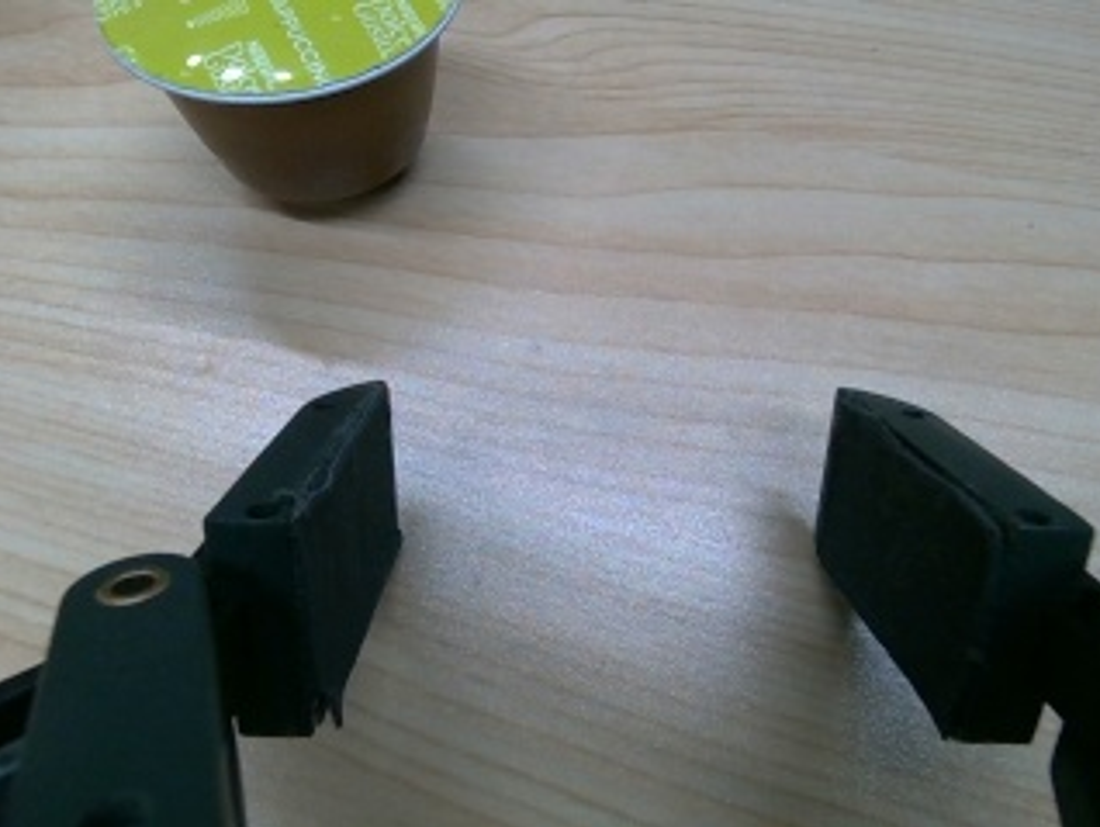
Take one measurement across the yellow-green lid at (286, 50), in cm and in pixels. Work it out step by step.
Real span ≈ 4.2 cm
Opposite edges: (112, 50), (420, 50)
Span in pixels = 420 − 112 = 308 px
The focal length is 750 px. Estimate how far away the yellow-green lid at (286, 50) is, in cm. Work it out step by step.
Distance = focal length × real span ÷ span in pixels = 750 × 4.2 ÷ 308 = 10.2 cm
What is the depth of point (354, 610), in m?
0.077
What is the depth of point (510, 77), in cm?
15.5
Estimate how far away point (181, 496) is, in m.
0.109
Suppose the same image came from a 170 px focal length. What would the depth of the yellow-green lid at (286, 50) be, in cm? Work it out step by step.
Distance = focal length × real span ÷ span in pixels = 170 × 4.2 ÷ 308 = 2.3 cm
